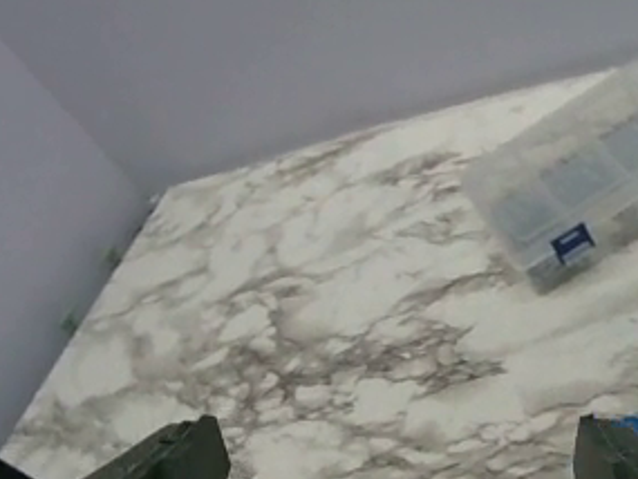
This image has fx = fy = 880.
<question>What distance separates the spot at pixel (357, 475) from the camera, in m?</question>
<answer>Around 0.589 m.</answer>
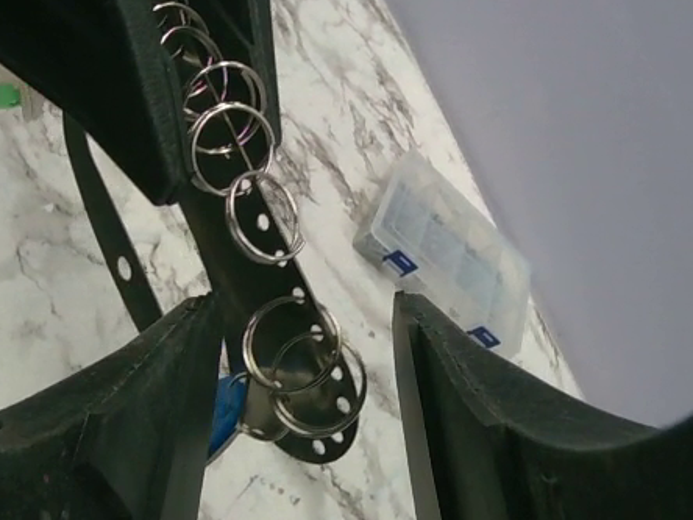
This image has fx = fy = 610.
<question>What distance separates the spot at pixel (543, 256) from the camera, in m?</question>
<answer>Around 0.758 m.</answer>
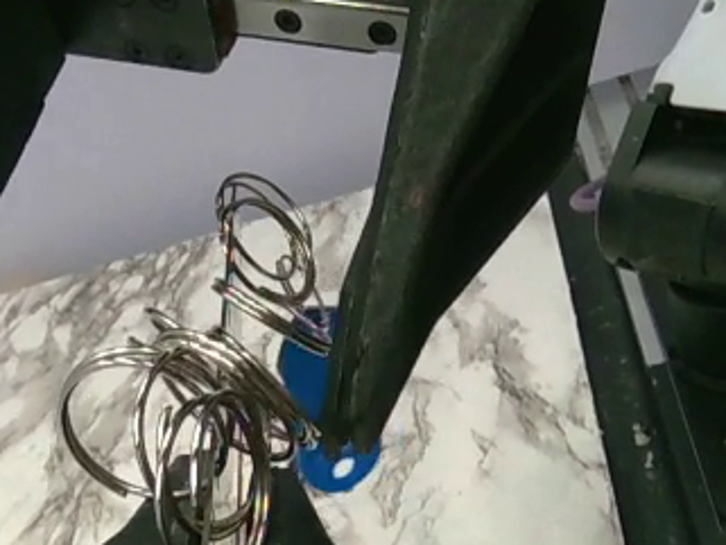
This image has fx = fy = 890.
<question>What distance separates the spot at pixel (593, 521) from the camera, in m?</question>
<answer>Around 0.426 m.</answer>
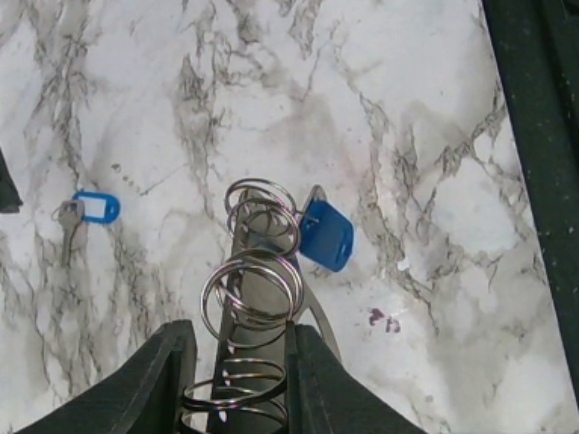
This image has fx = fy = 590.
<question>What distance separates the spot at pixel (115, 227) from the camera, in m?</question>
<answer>Around 0.434 m.</answer>
